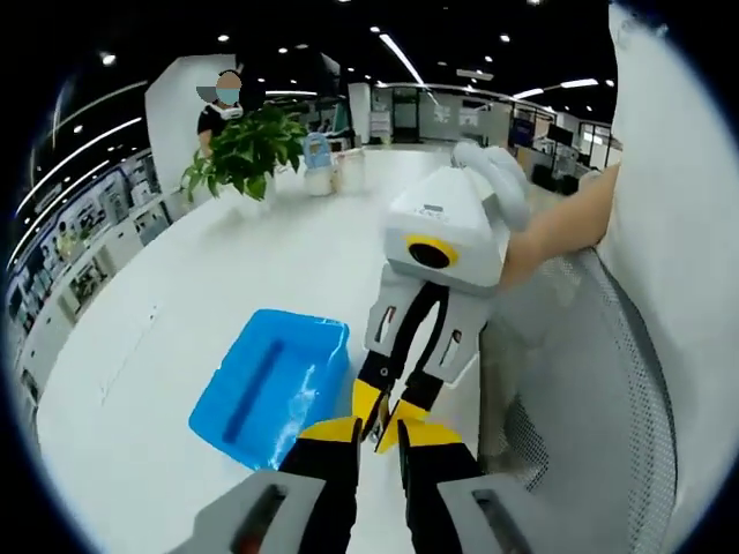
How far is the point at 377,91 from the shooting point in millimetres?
3972

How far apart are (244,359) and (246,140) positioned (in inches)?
20.98

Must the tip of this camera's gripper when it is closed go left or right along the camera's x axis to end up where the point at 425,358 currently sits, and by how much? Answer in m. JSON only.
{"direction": "right", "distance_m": 0.024}

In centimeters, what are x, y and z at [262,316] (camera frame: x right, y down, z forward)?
(-14.4, 2.1, 26.5)

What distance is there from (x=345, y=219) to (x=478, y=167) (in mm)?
497

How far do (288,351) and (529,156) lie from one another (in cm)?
427.9

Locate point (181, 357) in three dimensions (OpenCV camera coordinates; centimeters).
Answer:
(-30.6, 8.8, 26.8)

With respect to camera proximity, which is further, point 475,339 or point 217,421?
point 217,421

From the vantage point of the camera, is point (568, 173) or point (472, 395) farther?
point (568, 173)

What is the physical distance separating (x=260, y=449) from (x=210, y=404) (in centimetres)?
6.7

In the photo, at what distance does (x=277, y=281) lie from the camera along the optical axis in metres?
0.395

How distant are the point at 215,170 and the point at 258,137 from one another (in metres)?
0.144

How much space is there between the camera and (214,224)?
0.638 metres

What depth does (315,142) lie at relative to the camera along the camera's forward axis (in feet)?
1.949

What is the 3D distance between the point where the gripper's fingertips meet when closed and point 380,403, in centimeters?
4.2

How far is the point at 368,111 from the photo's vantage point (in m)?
4.250

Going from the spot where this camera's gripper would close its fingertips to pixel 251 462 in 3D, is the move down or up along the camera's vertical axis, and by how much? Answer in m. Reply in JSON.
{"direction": "down", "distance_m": 0.073}

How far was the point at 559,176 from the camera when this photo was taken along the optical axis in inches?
109.84

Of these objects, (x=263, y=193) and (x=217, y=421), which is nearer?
(x=217, y=421)

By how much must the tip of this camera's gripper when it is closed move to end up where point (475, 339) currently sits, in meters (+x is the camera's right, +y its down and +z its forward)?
(0.055, -0.032, 0.031)

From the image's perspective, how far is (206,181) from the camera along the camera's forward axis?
493 millimetres

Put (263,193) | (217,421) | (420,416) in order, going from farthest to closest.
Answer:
1. (263,193)
2. (217,421)
3. (420,416)

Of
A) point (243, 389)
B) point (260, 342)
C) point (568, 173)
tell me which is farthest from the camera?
point (568, 173)

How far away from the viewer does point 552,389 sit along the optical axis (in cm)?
19.8

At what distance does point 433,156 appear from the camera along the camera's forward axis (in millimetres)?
1270

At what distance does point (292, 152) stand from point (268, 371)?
23.45 inches

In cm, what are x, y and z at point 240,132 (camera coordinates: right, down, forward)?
(-36.5, -42.8, 43.3)
